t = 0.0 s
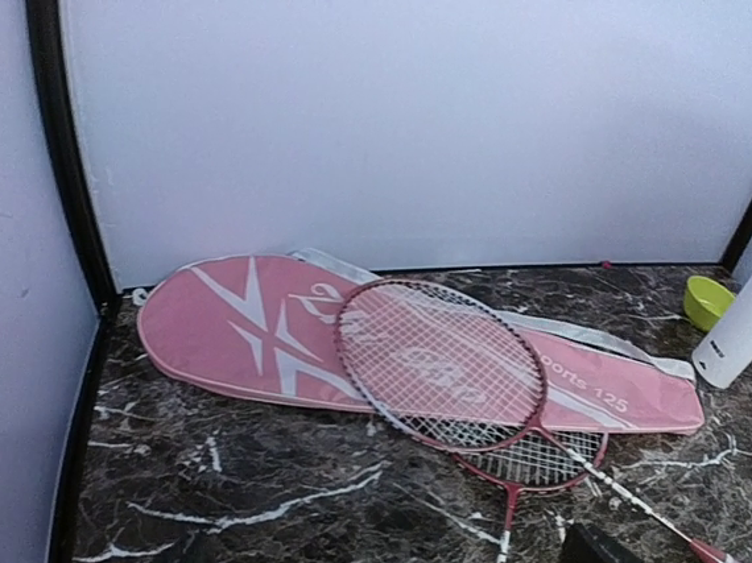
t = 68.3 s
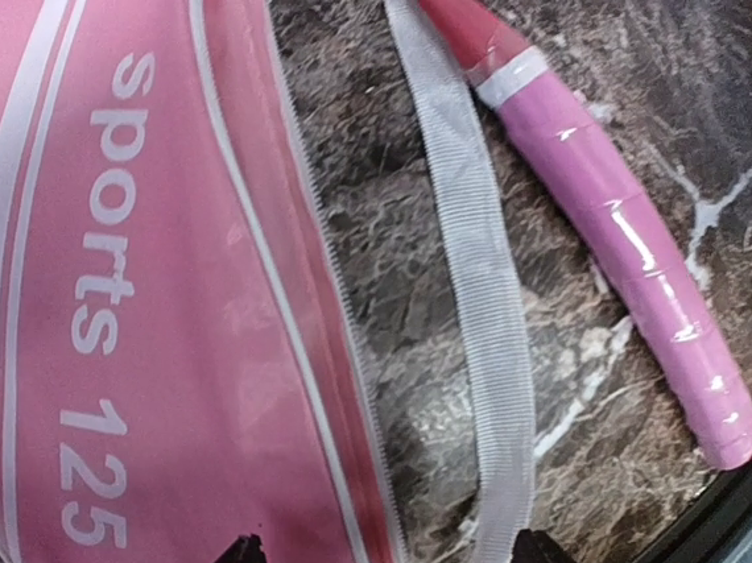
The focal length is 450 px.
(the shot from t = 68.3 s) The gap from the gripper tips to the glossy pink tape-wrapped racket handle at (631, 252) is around 109 mm.
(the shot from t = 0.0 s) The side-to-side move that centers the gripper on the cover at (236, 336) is 163 mm to the left.
